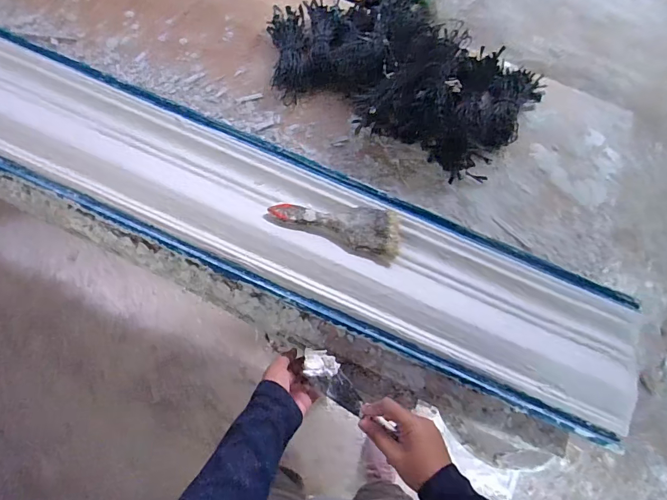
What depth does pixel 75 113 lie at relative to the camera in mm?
521

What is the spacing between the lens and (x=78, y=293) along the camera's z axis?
4.135 feet

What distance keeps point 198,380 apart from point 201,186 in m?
0.88

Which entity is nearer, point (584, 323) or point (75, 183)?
point (75, 183)

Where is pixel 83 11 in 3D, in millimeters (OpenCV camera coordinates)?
(-449, -428, 665)

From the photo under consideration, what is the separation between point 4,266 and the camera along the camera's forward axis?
126.8cm

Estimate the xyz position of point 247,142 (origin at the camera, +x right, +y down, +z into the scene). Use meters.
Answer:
(-0.126, -0.157, 0.563)

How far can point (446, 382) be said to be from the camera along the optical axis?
55.3 centimetres

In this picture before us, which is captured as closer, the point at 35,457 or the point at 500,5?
the point at 35,457

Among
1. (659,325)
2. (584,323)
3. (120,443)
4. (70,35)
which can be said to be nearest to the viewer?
(584,323)

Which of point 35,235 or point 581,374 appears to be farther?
point 35,235

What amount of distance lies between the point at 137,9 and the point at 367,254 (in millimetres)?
619

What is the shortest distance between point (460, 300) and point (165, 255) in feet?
1.32

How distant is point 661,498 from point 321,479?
41.93 inches

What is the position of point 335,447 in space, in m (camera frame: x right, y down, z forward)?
(0.002, 0.603, 1.220)

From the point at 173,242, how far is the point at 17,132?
10.68 inches

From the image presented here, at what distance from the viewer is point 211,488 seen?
0.39 m

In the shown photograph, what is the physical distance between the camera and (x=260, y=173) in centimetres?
54.6

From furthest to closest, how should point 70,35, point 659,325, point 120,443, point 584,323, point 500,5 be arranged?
1. point 500,5
2. point 659,325
3. point 120,443
4. point 70,35
5. point 584,323

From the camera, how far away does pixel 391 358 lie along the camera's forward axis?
560 mm

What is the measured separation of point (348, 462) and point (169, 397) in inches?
22.68

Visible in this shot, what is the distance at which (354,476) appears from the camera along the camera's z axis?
1.18 metres

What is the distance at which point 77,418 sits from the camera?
1.20 metres
